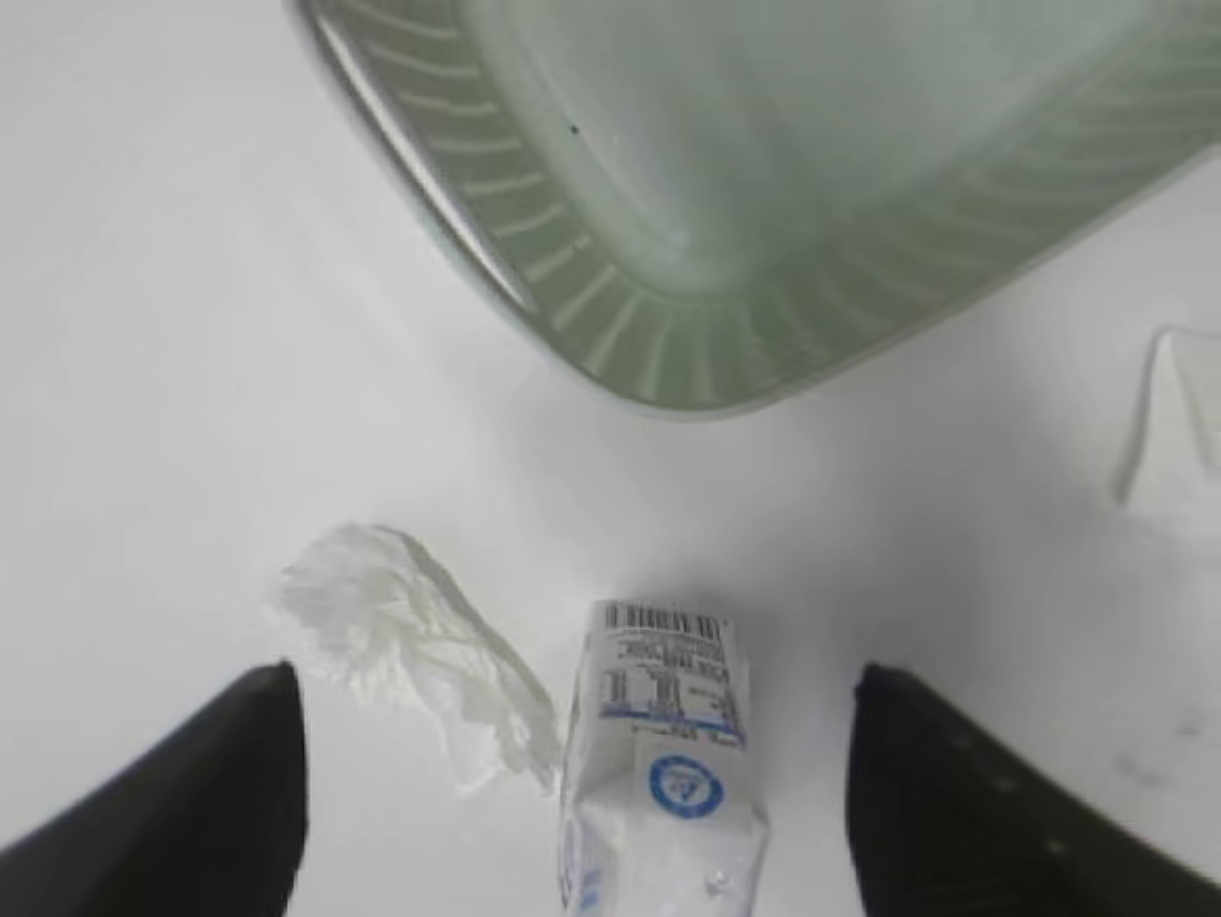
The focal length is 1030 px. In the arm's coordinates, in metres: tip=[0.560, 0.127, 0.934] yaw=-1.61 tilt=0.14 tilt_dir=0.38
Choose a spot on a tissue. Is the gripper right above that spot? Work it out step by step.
Tissue: at (384, 624)
Where the gripper would land: (603, 448)
Gap right in the picture: about -0.057 m
Gap up in the picture: about -0.044 m
Picture right, in the arm's axes = (cos(yaw), sin(yaw)) = (cos(-1.61), sin(-1.61)) = (-0.039, -0.999)
Picture up, in the arm's axes = (-sin(yaw), cos(yaw)) = (0.999, -0.039)
Move = gap right * picture right + gap up * picture up = -0.057 * (-0.039, -0.999) + (-0.044) * (0.999, -0.039) = (-0.042, 0.059) m
Target = tip + move = (0.560, 0.127) + (-0.042, 0.059) = (0.518, 0.186) m
Length of the move = sqrt((-0.042)^2 + 0.059^2) = 0.072 m
Lined up (within 0.02 m)? 0.072 >= 0.02, so no
